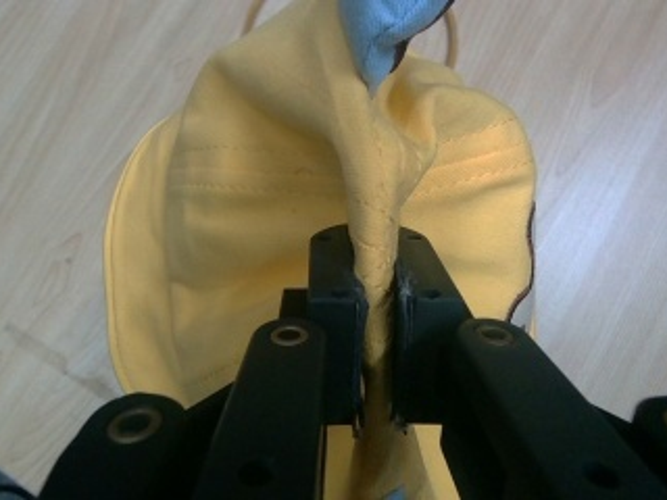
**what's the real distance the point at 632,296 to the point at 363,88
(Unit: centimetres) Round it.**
Roughly 29 cm

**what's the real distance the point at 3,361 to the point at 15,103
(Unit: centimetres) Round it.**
Roughly 20 cm

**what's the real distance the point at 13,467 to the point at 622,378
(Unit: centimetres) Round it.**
Roughly 41 cm

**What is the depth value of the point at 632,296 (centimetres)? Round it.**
Roughly 30 cm

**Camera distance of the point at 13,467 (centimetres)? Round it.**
Roughly 30 cm

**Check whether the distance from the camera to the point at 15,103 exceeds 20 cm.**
Yes

